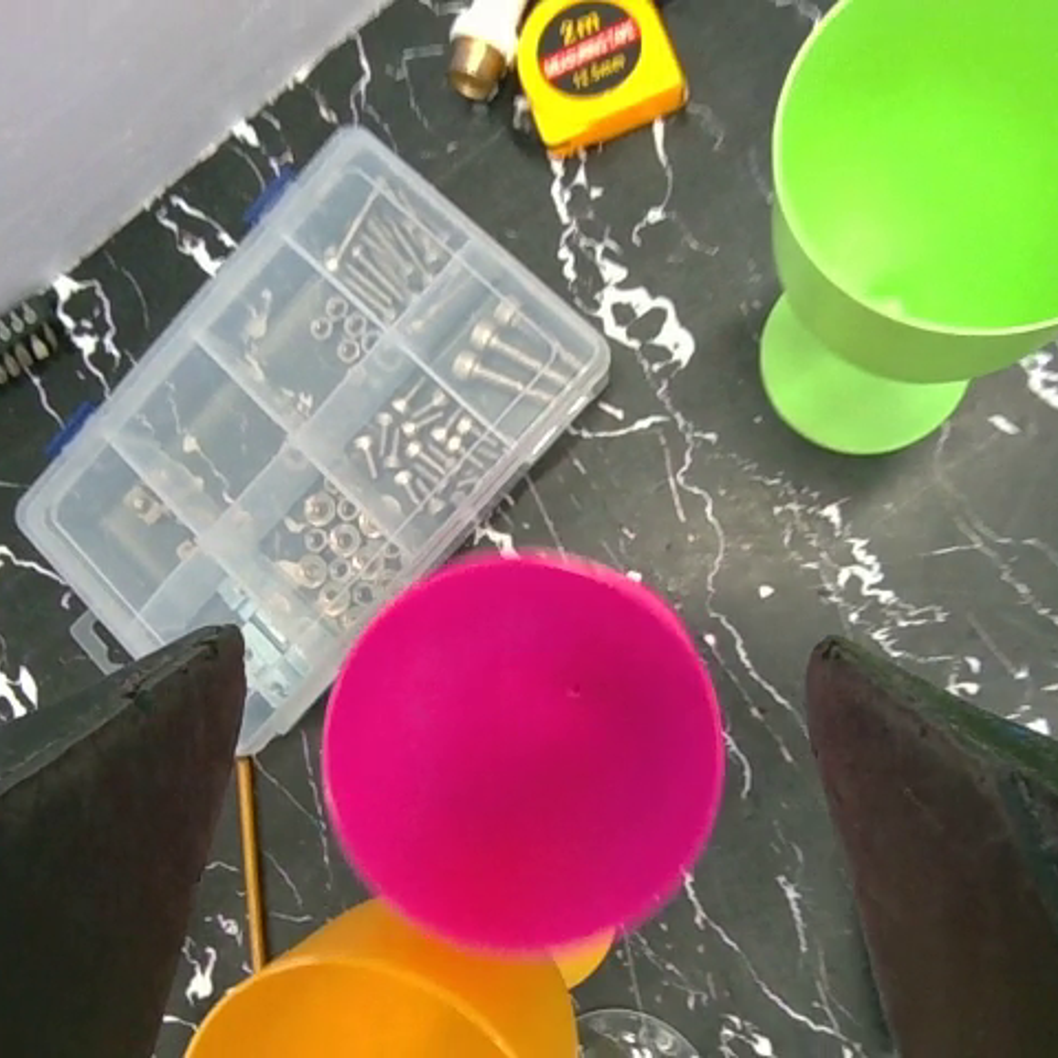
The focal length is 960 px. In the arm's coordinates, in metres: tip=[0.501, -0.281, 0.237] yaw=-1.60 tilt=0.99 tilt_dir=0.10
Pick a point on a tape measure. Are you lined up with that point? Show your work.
Tape measure: pixel (602, 71)
Spot straight below the gripper: (635, 644)
Gap right in the picture ≈ -0.008 m
Gap up in the picture ≈ 0.214 m
Picture right, in the arm's axes = (cos(yaw), sin(yaw)) = (cos(-1.60), sin(-1.60)) = (-0.029, -1.000)
Picture up, in the arm's axes = (-sin(yaw), cos(yaw)) = (1.000, -0.029)
Move = gap right * picture right + gap up * picture up = -0.008 * (-0.029, -1.000) + 0.214 * (1.000, -0.029) = (0.214, 0.002) m
Target = tip + move = (0.501, -0.281) + (0.214, 0.002) = (0.715, -0.279) m
Distance to move = sqrt(0.214^2 + 0.002^2) = 0.214 m
Lined up (within 0.02 m)? 0.214 >= 0.02, so no
